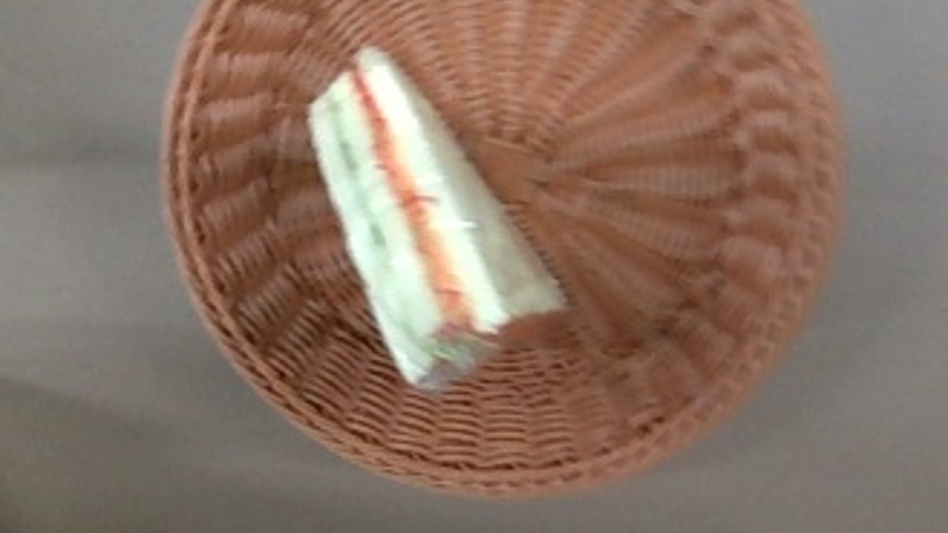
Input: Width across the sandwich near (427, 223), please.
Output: approximately 6.3 centimetres
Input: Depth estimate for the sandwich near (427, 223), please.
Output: approximately 44.6 centimetres
